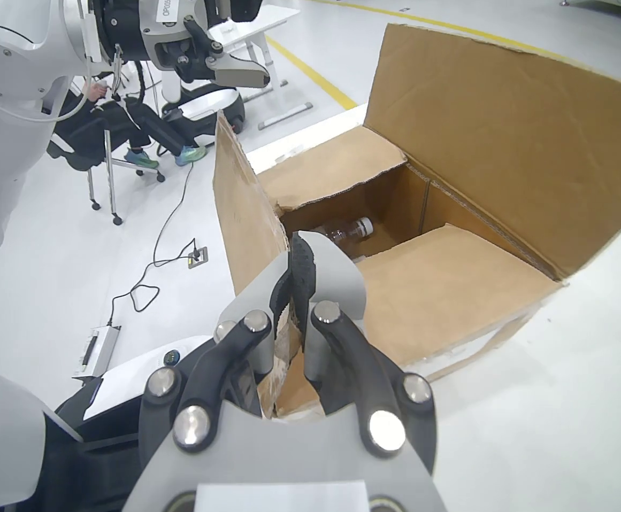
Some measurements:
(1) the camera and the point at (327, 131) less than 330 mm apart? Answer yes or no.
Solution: No.
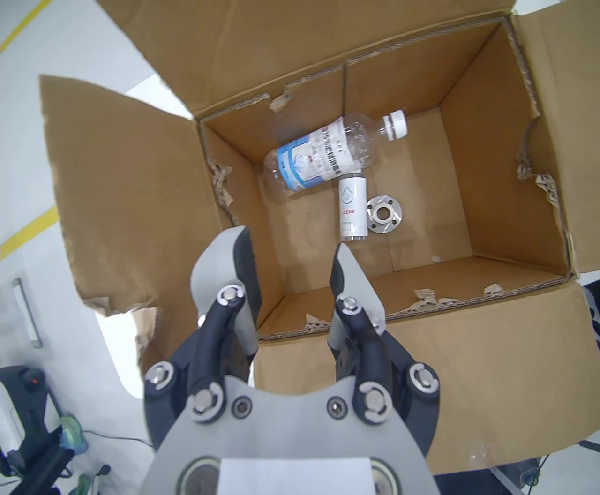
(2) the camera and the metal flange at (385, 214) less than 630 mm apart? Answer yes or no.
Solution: Yes.
